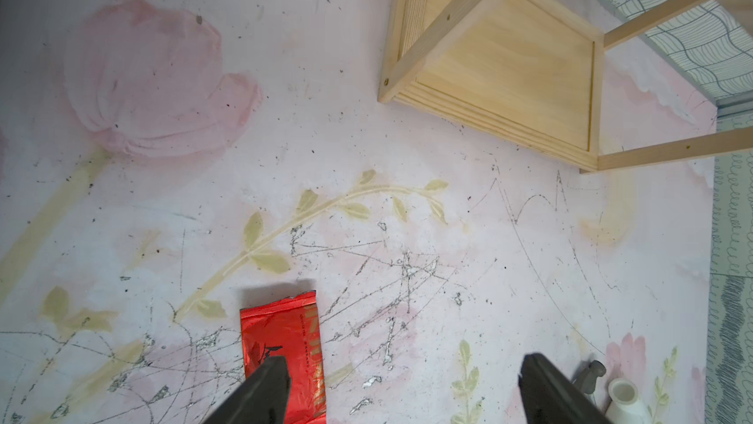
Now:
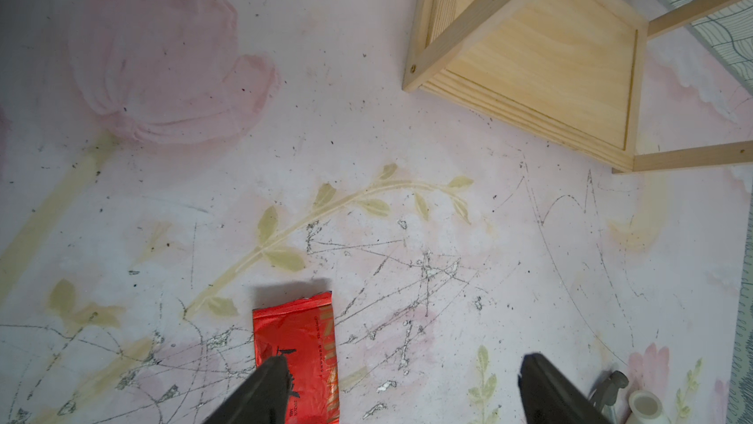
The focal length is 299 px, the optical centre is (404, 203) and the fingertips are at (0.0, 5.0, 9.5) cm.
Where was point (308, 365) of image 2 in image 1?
[294, 361]
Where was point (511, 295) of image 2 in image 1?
[489, 291]
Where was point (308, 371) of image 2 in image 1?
[295, 367]
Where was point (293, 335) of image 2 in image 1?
[279, 333]
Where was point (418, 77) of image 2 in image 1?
[391, 89]
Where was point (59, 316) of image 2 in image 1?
[52, 322]
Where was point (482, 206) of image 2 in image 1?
[458, 207]
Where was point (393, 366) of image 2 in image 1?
[377, 361]
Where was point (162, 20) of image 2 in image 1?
[151, 44]
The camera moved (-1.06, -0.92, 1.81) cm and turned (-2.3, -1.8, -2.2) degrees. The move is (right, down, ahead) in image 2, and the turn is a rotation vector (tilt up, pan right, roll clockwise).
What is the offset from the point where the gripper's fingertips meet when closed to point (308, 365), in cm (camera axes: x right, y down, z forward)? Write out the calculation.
In image 1: (294, 361)
Lens distortion: small
Without the rotation = (294, 361) rotated by (2.3, 1.8, 2.2) degrees = (301, 340)
Disparity in y = 340 - 365 = -25 px
Pixels from centre = 340 - 203 = 137 px
Depth = (focal length * move down - pixels from centre * move ahead) / disparity = (299 * (-0.92) - 137 * 1.81) / (-25) = (-275.08 - 247.97) / (-25) = -523.05 / (-25) = 20.9 cm
Right of the camera ≈ -6.7 cm
Down from the camera ≈ 10.7 cm
From the fingertips = (right, down, depth) - fingertips = (-6.7, 10.7, 20.9) - (0.0, 5.0, 9.5) = (-6.7, 5.7, 11.4) cm
Would the fingertips close on that exact spot? no
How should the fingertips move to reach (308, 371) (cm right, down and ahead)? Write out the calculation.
In image 1: (295, 367)
Lens distortion: small
Without the rotation = (295, 367) rotated by (2.3, 1.8, 2.2) degrees = (302, 346)
Disparity in y = 346 - 371 = -25 px
Pixels from centre = 346 - 203 = 143 px
Depth = (focal length * move down - pixels from centre * move ahead) / disparity = (299 * (-0.92) - 143 * 1.81) / (-25) = (-275.08 - 258.83) / (-25) = -533.91 / (-25) = 21.4 cm
Right of the camera ≈ -6.9 cm
Down from the camera ≈ 11.3 cm
From the fingertips = (right, down, depth) - fingertips = (-6.9, 11.3, 21.4) - (0.0, 5.0, 9.5) = (-6.9, 6.3, 11.9) cm
Would the fingertips close on that exact spot? no
